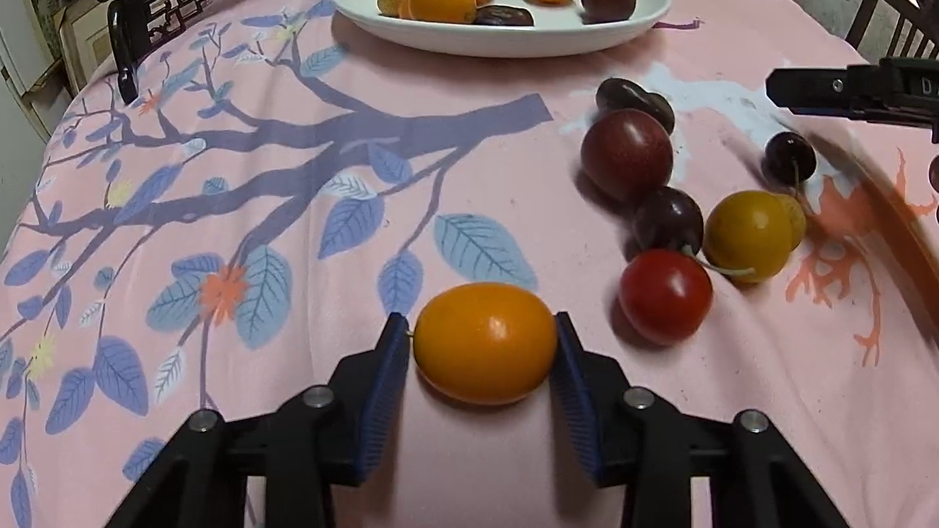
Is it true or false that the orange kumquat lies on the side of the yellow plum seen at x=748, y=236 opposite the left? False.
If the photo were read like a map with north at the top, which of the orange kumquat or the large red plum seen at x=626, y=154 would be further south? The orange kumquat.
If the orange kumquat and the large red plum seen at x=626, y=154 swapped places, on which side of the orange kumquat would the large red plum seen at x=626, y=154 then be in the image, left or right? Left.
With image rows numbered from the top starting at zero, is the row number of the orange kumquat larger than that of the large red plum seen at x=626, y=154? Yes.
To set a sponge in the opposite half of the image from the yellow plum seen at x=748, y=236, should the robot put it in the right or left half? Left.
